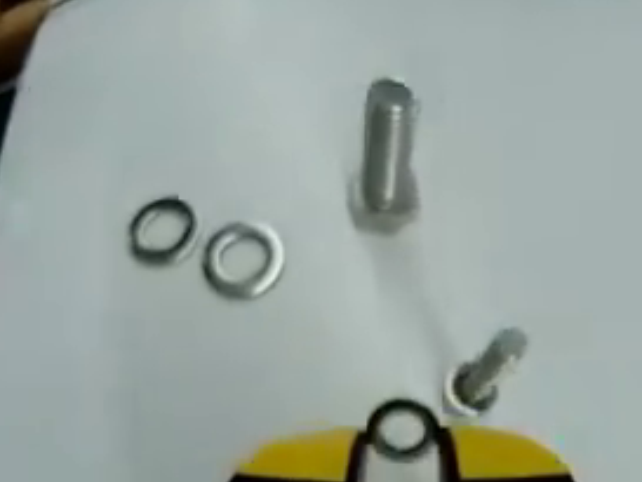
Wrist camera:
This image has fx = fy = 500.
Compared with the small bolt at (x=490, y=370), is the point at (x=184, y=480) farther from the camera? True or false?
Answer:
True.
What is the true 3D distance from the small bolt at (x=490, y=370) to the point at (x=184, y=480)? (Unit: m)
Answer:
Straight line: 0.117 meters.
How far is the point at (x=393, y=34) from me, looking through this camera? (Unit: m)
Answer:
That's 0.297 meters.
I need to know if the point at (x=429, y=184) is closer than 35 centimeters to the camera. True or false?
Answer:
True.
